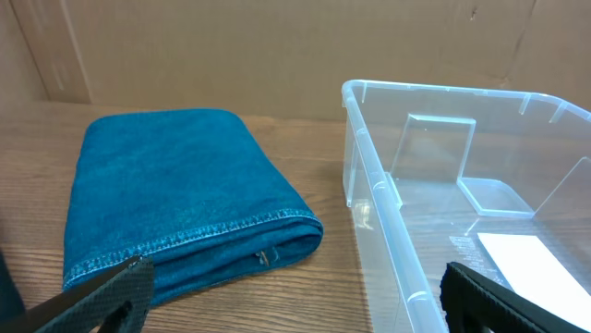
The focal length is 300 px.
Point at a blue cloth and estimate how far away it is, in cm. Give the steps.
Position in the image: (183, 199)
Opposite edges: (69, 213), (301, 199)
Span in the image = √((301 − 69)² + (213 − 199)²) = 232 px
Real span ≈ 21.7 cm
Depth = focal length × real span ÷ span in the image = 300 × 21.7 ÷ 232 = 28.1 cm
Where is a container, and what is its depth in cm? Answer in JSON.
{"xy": [466, 172], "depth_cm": 43.2}
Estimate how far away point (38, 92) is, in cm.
60.9
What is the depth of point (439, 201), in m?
0.397
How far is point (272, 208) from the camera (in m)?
0.278
